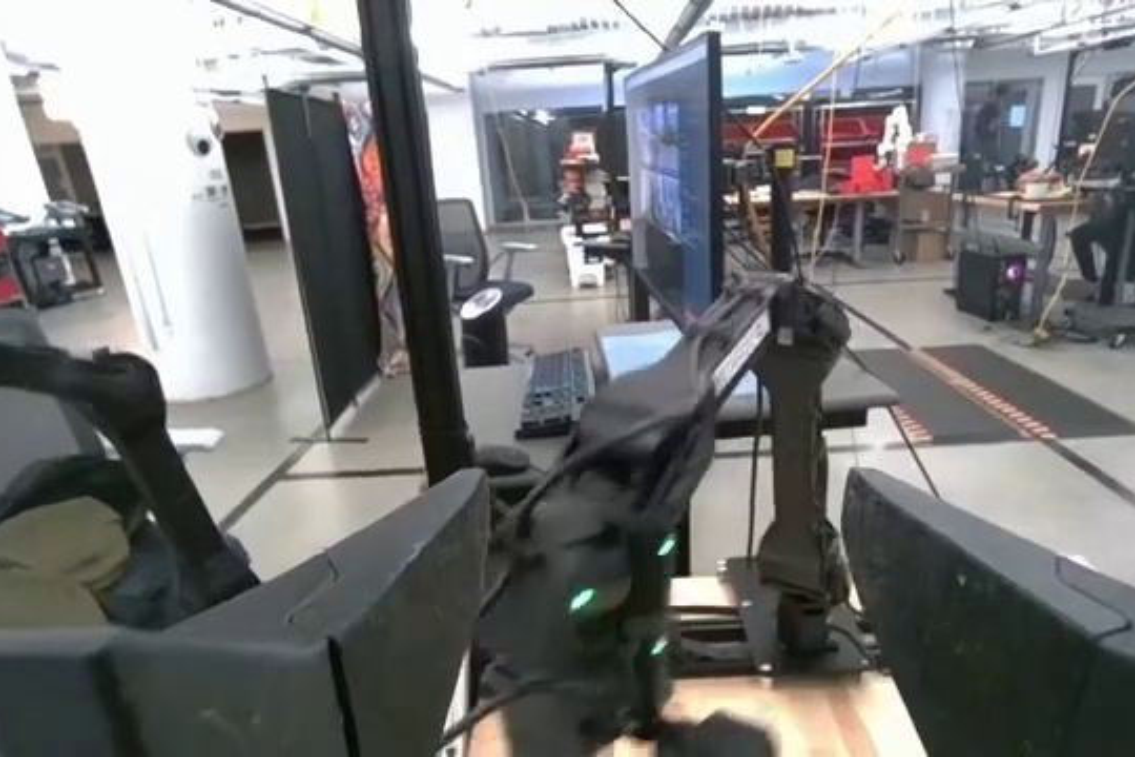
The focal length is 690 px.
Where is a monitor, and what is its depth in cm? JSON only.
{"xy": [673, 87], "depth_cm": 99.3}
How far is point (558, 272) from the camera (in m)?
4.95
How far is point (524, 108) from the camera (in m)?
4.99
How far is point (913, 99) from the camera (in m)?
5.19
